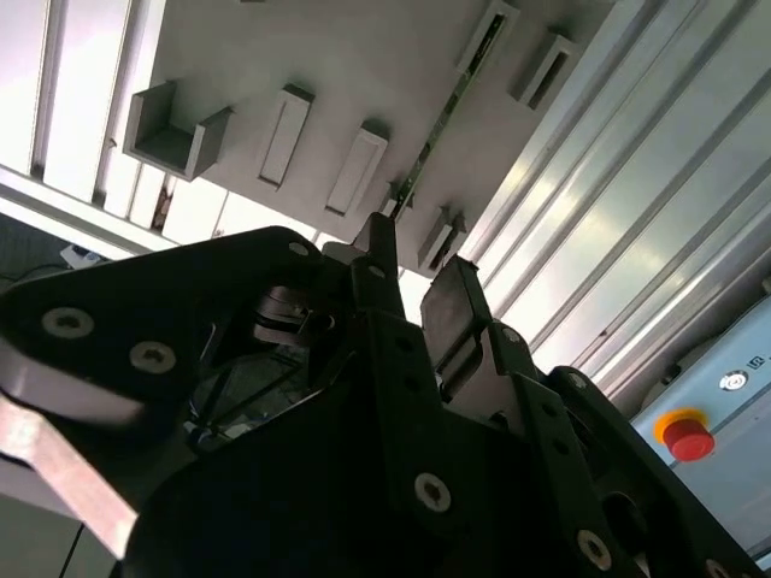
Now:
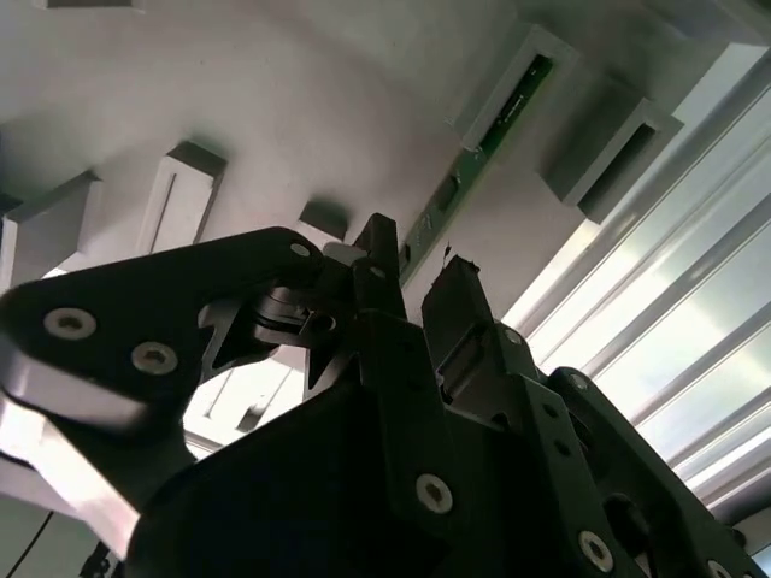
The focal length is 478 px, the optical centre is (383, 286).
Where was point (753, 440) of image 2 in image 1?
[682, 292]
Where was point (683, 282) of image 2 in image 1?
[613, 167]
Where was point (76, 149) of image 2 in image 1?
[222, 93]
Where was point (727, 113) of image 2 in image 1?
[623, 48]
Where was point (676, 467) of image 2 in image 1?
[630, 320]
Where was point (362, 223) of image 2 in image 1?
[398, 133]
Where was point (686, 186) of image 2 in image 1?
[604, 97]
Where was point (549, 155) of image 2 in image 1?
[513, 80]
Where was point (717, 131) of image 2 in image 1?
[619, 60]
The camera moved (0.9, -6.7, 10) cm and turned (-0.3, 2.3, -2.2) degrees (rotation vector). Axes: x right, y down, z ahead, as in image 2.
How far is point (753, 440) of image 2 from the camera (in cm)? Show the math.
Same point in image 1: (682, 292)
Lens distortion: small
With the camera's turn undone = (682, 292) rotated by (0.3, -2.3, 2.2) degrees = (656, 300)
Disparity in y = 300 − 440 = -140 px
Pixels from centre = 300 − 286 = 14 px
Depth = (focal length × move down − pixels from centre × move ahead) ÷ disparity = (478 × (-6.7) − 14 × 10) ÷ (-140) = (-3202.6 − 140) ÷ (-140) = -3342.6 ÷ (-140) = 23.9 cm
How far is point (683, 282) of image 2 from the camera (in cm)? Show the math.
Same point in image 1: (613, 167)
Lens distortion: small
With the camera's turn undone = (613, 167) rotated by (0.3, -2.3, 2.2) degrees = (594, 175)
Disparity in y = 175 − 282 = -107 px
Pixels from centre = 175 − 286 = -111 px
Depth = (focal length × move down − pixels from centre × move ahead) ÷ disparity = (478 × (-6.7) − (-111) × 10) ÷ (-107) = (-3202.6 − (-1110)) ÷ (-107) = -2092.6 ÷ (-107) = 19.6 cm
